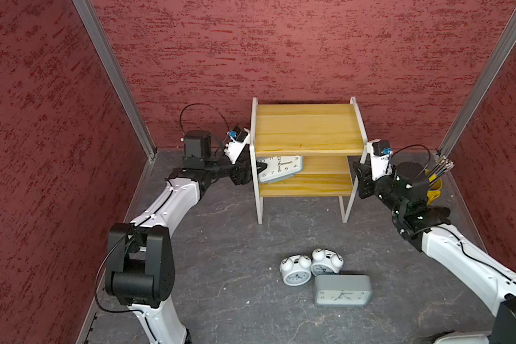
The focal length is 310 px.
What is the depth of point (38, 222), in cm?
70.1
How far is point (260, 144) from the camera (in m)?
0.78
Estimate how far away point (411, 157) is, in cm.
122.6
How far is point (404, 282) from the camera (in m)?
0.90
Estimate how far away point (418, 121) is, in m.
1.16
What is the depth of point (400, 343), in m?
0.80
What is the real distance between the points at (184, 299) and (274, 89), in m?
0.72
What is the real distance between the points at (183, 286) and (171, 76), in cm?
66.8
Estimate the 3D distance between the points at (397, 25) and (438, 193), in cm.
53.3
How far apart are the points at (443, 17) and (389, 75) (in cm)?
20.9
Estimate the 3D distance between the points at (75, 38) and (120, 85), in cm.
20.2
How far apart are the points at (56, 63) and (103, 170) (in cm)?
32.6
